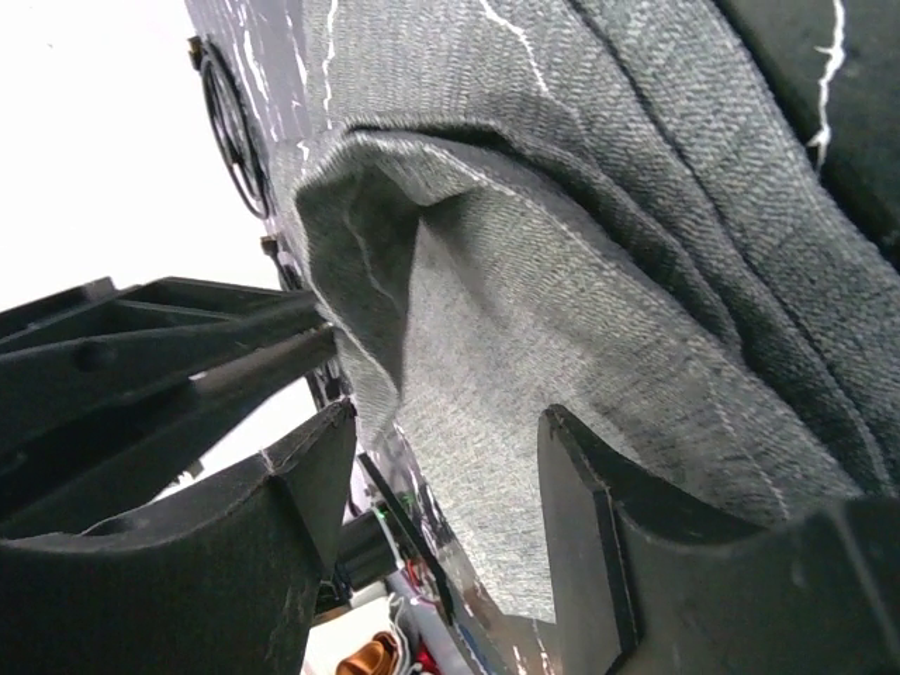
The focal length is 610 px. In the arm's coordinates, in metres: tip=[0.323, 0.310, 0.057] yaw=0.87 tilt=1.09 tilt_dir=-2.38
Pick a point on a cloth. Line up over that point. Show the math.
Cloth: at (598, 252)
Going straight down, the gripper lands at: (561, 366)
Offset right in the picture ≈ 0.016 m
Offset up in the picture ≈ 0.050 m
Picture right, in the arm's axes = (cos(yaw), sin(yaw)) = (cos(0.87), sin(0.87)) = (0.645, 0.764)
Picture up, in the arm's axes = (-sin(yaw), cos(yaw)) = (-0.764, 0.645)
Move = offset right × picture right + offset up × picture up = 0.016 × (0.645, 0.764) + 0.050 × (-0.764, 0.645) = (-0.028, 0.044) m
New position = tip + move = (0.323, 0.310) + (-0.028, 0.044) = (0.295, 0.354) m
Distance to move = √((-0.028)² + 0.044²) = 0.052 m
Already lined up (within 0.02 m)? 0.052 ≥ 0.02, so no
